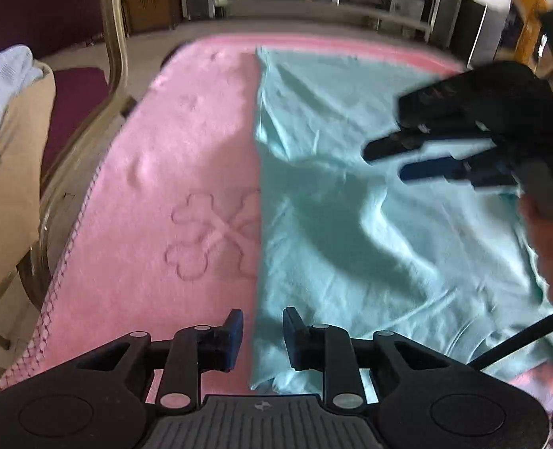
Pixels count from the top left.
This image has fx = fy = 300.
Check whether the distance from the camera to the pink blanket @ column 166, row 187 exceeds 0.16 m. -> yes
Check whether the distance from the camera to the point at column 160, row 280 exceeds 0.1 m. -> yes
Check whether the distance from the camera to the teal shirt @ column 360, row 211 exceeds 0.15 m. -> yes
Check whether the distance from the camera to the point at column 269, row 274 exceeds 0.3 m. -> no
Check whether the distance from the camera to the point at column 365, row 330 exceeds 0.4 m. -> no
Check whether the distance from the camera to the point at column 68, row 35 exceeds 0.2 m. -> yes
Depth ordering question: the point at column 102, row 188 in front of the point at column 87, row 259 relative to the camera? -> no
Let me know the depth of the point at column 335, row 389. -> about 0.063 m
